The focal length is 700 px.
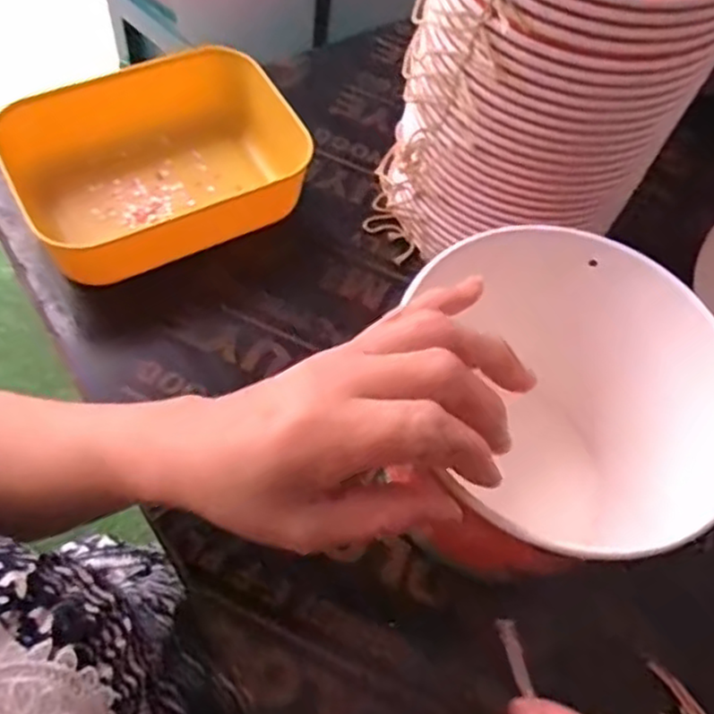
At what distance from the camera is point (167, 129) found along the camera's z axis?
53.4cm

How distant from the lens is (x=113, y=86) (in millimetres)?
498

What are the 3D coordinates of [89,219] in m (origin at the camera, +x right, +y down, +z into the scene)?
(-0.193, -0.099, 0.498)

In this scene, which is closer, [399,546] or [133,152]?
[399,546]

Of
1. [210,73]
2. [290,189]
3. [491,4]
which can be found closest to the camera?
[491,4]

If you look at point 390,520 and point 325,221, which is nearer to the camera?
point 390,520

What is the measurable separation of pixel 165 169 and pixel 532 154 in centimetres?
27.5

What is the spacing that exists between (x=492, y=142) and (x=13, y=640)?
34.2cm

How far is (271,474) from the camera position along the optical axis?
248mm

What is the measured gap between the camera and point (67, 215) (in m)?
0.50

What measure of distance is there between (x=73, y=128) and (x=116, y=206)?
6.6 cm

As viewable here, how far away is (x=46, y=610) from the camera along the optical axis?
0.920ft

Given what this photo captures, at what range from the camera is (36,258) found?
480 mm

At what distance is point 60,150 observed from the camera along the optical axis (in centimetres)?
51.3

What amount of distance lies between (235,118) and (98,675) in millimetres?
420

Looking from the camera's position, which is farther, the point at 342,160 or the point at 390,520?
the point at 342,160

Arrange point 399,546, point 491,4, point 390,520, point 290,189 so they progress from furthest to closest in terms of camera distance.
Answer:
point 290,189
point 399,546
point 491,4
point 390,520

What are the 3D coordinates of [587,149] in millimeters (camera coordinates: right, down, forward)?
(136, -123, 414)

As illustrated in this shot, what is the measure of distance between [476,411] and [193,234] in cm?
27.0

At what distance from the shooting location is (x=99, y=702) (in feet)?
0.88

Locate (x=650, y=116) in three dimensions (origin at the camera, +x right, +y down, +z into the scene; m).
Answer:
(0.170, -0.139, 0.403)

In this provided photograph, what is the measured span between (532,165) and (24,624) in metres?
0.35

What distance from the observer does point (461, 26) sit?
36.4 centimetres
